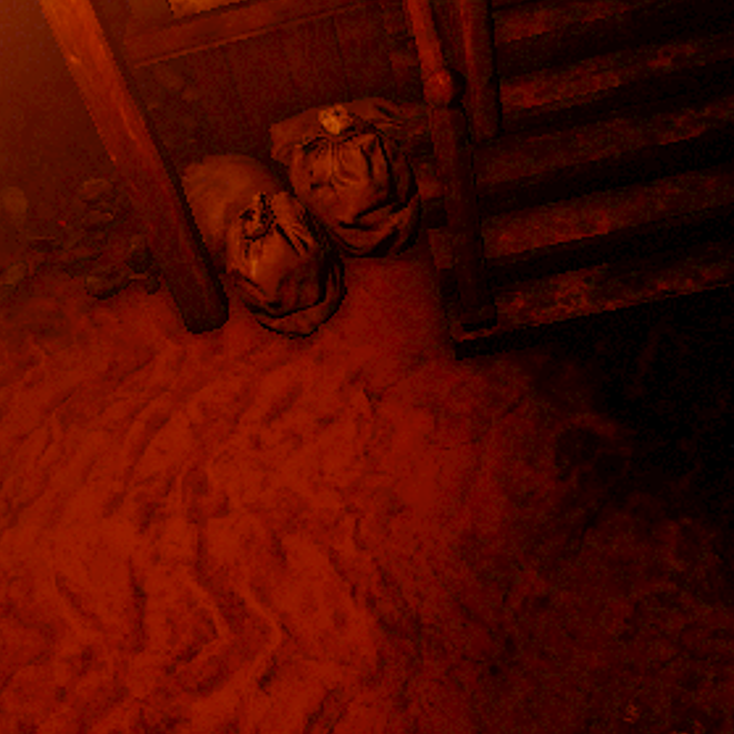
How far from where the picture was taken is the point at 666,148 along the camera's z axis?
3391 millimetres

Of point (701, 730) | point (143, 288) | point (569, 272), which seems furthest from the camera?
point (143, 288)

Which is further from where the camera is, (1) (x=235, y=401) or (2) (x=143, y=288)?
(2) (x=143, y=288)

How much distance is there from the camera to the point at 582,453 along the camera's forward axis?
302 cm

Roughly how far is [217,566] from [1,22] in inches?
254

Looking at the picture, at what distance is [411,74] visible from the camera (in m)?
3.56

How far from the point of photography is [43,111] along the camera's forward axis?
5.73 meters

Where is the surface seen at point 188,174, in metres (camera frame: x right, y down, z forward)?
(-0.94, -1.00, 4.31)

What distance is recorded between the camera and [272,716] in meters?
2.54

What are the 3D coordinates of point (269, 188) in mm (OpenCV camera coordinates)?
(-492, -881, 4107)

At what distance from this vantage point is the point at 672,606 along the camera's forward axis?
8.49 ft

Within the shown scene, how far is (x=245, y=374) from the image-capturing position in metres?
3.62

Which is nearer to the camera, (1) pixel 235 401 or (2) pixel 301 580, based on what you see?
(2) pixel 301 580

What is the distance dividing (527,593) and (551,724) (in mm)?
402

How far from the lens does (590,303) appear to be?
3.33m

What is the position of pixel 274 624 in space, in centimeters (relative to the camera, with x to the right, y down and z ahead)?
(-31, 84, 273)

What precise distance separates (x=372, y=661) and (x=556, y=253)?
1.74 m

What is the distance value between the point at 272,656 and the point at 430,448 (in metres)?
0.96

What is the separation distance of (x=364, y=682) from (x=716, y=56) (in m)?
2.72

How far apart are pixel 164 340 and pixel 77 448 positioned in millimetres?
654

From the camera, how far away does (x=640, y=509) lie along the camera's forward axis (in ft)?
9.27

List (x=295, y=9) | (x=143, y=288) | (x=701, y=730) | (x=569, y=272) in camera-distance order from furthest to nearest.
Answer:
(x=143, y=288)
(x=295, y=9)
(x=569, y=272)
(x=701, y=730)

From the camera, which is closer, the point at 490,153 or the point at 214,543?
the point at 214,543
